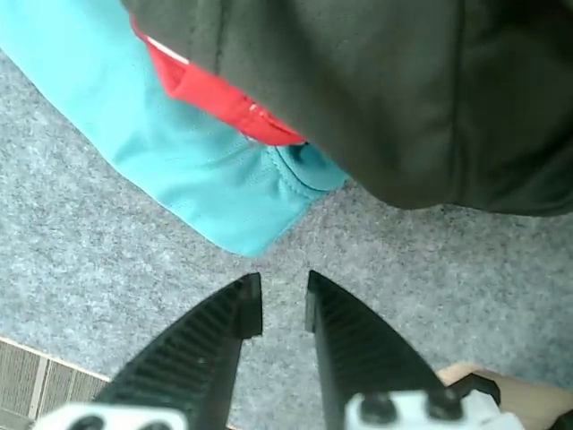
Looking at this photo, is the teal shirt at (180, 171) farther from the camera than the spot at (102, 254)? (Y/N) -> N
